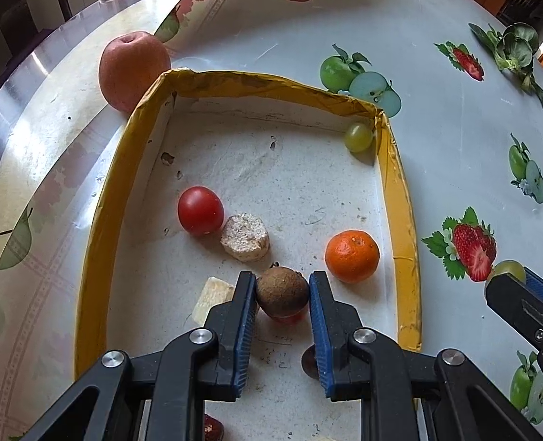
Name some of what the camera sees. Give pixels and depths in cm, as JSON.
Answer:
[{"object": "small brown round fruit", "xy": [282, 291], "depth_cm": 11.2}, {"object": "large peach-coloured apple", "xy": [134, 68], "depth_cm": 19.7}, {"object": "orange mandarin", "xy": [352, 257], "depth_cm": 17.4}, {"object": "shallow yellow-rimmed tray", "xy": [401, 196], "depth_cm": 19.1}, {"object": "red tomato", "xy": [201, 209], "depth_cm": 17.9}]

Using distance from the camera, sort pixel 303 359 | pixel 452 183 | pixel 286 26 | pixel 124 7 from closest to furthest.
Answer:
pixel 303 359
pixel 452 183
pixel 286 26
pixel 124 7

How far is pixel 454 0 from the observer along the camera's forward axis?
1.052ft

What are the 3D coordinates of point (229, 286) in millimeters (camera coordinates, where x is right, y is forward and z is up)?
(-22, 151, -35)

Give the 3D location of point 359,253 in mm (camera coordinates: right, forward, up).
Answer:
(54, 175, -21)

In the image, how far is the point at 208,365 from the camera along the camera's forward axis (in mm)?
75

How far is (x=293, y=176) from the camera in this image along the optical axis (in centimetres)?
22.5

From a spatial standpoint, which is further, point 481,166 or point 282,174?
point 481,166

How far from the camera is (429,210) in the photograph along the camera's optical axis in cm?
23.3

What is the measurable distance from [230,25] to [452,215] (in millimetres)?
304

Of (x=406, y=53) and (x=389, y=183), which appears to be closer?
(x=389, y=183)

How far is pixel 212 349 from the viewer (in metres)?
0.079

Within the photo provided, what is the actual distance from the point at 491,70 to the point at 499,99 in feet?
0.205

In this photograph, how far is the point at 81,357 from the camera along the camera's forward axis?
4.68 inches

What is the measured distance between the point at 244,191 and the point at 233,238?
1.75 inches

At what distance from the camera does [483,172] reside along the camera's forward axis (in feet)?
0.845

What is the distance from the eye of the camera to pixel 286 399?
0.161 metres

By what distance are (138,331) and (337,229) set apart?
0.511 feet
